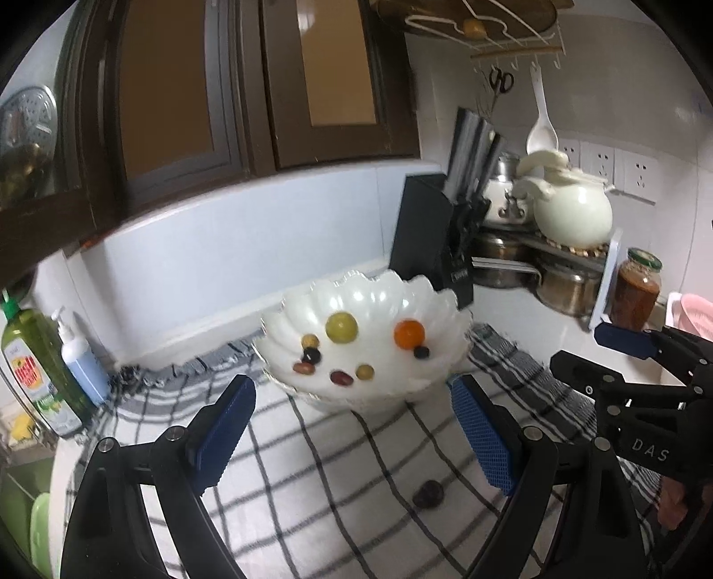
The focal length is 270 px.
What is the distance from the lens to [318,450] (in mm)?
261

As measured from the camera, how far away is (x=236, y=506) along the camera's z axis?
0.199m

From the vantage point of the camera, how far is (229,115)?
1.370ft

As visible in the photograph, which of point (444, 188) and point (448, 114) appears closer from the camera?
point (444, 188)

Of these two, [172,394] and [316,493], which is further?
[172,394]

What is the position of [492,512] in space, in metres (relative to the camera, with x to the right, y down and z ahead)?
(0.125, 0.188, 0.169)

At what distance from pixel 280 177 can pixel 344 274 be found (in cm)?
22.6

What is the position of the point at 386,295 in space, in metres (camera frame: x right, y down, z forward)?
(0.055, -0.013, 0.456)

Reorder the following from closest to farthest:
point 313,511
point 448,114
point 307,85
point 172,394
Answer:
point 313,511, point 172,394, point 307,85, point 448,114

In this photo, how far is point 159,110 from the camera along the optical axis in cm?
34.1

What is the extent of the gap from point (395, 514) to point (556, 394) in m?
0.242

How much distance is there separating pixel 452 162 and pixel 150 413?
55.7 cm

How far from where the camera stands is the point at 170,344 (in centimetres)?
38.9

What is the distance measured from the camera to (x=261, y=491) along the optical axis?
21.6 centimetres

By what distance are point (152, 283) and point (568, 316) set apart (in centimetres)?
73.0

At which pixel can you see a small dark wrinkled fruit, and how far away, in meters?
(428, 493), 0.187 meters

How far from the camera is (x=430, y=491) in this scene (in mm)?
189

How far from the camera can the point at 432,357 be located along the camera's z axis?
13.74 inches
